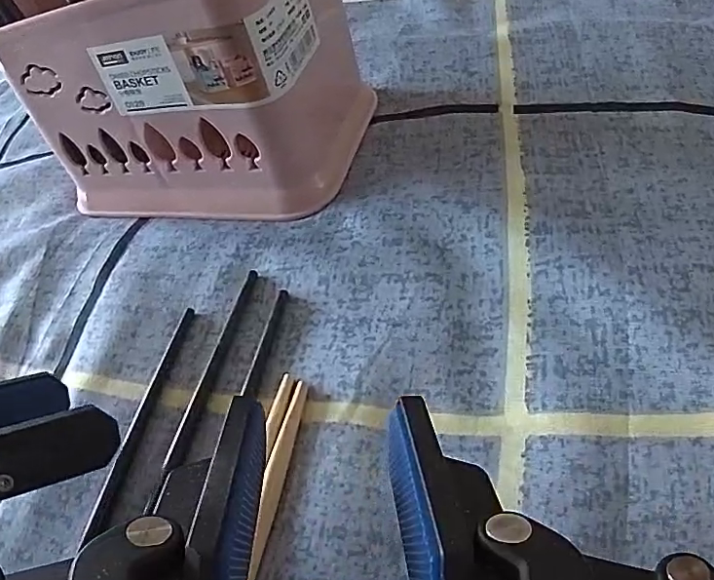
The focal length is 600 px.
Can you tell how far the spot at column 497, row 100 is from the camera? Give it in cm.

26.5 centimetres

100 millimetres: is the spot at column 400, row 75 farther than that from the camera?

yes

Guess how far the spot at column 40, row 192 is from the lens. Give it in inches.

12.2 inches

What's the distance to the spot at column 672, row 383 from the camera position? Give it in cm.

15.5 centimetres

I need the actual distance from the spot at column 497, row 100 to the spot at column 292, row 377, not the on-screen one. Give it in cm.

16.2 centimetres

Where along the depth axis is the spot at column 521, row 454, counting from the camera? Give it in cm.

15.4 centimetres

